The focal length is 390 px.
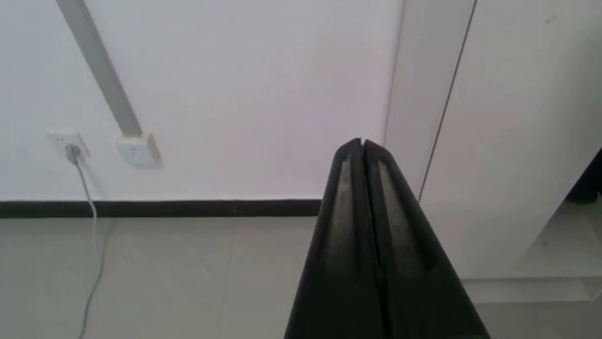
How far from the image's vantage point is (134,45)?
0.813m

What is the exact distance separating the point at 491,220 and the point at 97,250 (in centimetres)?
107.0

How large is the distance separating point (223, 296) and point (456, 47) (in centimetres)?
87.7

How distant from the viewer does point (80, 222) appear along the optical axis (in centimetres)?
124.3

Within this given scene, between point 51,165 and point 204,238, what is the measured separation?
1.475ft

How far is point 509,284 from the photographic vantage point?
1.006 meters

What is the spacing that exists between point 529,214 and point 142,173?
37.50 inches

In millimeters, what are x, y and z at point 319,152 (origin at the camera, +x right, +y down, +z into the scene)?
(49, -45, 1009)

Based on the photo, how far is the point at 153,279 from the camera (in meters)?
1.104

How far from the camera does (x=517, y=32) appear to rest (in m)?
0.414

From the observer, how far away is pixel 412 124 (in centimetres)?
65.9

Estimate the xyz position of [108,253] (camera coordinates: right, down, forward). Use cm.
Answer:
(-55.8, 24.4, 116.9)

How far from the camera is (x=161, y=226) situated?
121.4 centimetres

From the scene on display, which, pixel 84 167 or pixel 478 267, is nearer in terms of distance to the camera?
pixel 478 267

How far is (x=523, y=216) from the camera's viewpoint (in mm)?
696

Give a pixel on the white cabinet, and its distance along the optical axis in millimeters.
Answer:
(429, 81), 554 millimeters

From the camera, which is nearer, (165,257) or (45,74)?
(45,74)

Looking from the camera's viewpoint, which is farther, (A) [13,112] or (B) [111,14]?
(A) [13,112]
